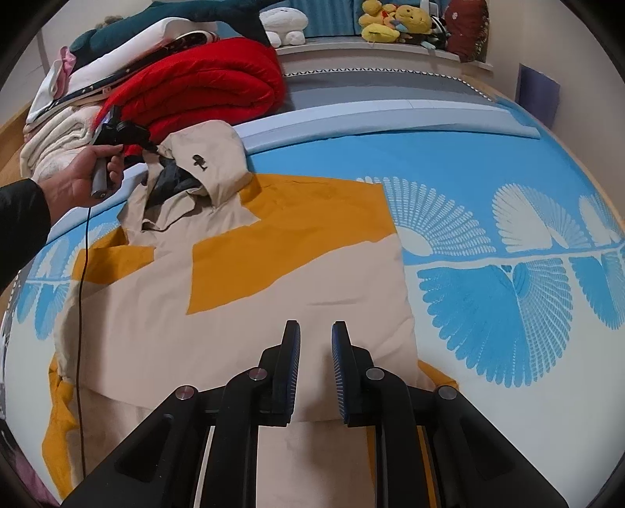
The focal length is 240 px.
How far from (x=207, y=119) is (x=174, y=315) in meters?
0.480

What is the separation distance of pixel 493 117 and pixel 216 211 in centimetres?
73.2

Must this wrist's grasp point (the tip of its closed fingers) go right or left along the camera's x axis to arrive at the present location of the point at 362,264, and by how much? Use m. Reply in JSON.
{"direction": "right", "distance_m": 0.045}

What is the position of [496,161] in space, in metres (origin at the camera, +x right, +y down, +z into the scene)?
(0.368, -0.208, 0.348)

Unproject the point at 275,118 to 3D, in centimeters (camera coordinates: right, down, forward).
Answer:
(-8.4, -33.0, 47.0)

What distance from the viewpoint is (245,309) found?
0.227 metres

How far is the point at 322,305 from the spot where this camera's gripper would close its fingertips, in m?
0.088

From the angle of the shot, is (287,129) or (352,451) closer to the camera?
(352,451)

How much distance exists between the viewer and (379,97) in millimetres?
538

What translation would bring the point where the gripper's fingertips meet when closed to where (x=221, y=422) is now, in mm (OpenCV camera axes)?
(-28, 9, -74)

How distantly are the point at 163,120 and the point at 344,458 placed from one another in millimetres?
716

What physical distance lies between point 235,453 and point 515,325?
28.5 centimetres

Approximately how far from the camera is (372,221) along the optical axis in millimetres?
270

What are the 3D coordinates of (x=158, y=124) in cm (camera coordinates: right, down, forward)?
(-39.1, -35.6, 44.1)

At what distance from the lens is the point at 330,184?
32.1 cm

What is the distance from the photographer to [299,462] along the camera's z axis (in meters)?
0.151

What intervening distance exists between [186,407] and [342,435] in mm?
155

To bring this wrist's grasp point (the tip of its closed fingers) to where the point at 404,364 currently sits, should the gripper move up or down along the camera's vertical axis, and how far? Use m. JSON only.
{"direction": "down", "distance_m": 0.043}

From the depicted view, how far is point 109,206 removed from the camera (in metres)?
0.425

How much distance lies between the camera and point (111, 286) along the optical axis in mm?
263

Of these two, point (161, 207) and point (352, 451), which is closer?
point (352, 451)

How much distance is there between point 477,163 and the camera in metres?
0.344

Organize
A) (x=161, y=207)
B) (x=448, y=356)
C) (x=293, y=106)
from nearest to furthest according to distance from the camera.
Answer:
(x=448, y=356) → (x=161, y=207) → (x=293, y=106)

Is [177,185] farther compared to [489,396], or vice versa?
[177,185]

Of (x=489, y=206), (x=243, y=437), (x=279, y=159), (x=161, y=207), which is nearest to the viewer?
(x=243, y=437)

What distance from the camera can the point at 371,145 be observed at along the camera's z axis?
15.40 inches

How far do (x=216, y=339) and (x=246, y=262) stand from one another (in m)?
0.087
